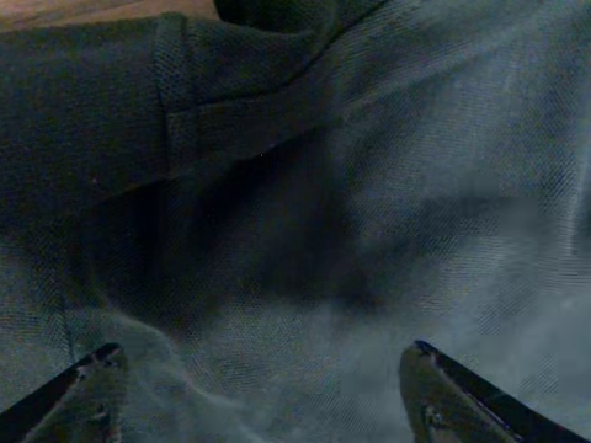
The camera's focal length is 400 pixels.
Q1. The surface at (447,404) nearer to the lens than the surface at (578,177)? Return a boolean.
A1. True

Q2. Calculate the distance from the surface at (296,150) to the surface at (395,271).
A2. Approximately 45 mm

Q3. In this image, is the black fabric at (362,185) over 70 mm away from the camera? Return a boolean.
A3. True

